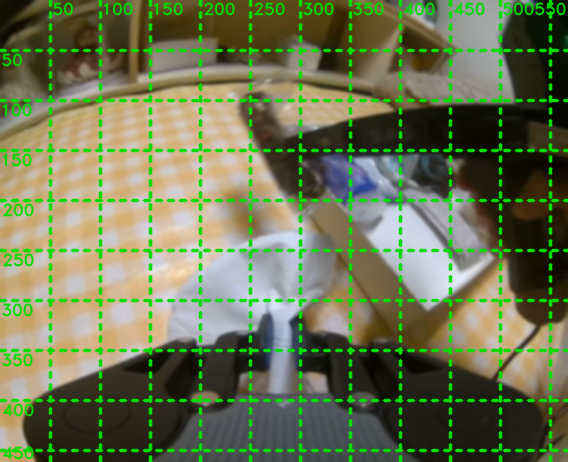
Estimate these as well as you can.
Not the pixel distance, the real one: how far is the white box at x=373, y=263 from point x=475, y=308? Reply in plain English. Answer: Roughly 0.167 m in a straight line.
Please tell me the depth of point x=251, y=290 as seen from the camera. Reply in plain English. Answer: Approximately 0.148 m.
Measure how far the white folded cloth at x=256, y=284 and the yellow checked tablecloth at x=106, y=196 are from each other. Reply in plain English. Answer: About 0.216 m.
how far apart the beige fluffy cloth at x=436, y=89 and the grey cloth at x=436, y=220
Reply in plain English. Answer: 0.453 m or so.
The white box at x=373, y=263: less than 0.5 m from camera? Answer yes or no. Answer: yes
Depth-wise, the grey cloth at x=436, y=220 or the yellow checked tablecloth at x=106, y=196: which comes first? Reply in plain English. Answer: I'd say the yellow checked tablecloth.
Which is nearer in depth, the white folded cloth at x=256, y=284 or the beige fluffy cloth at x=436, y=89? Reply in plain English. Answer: Looks like the white folded cloth.
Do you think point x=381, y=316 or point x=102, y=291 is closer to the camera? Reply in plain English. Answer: Point x=102, y=291, it seems.
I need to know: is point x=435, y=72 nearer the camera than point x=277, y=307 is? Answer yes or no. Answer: no
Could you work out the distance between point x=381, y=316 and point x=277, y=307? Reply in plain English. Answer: It comes to 0.132 m.
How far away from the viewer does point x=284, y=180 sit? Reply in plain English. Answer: I'd say 0.188 m.
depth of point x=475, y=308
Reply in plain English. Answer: 0.252 m.
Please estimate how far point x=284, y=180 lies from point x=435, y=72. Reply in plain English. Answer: I get 1.041 m.
